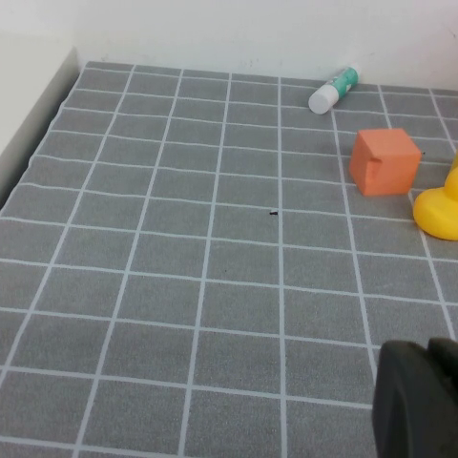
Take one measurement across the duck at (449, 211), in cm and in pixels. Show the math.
True size ≈ 5.0 cm
Edge pixels: (445, 238), (457, 167)
Size in pixels = sqrt((457 - 445)^2 + (238 - 167)^2) = 72 px
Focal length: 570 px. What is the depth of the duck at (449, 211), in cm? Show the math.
Distance from the camera = focal length * true size / size in pixels = 570 * 5.0 / 72 = 39.6 cm
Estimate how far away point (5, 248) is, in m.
0.388
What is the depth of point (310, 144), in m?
0.497
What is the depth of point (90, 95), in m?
0.553
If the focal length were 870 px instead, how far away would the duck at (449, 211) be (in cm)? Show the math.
Distance from the camera = focal length * true size / size in pixels = 870 * 5.0 / 72 = 60.4 cm
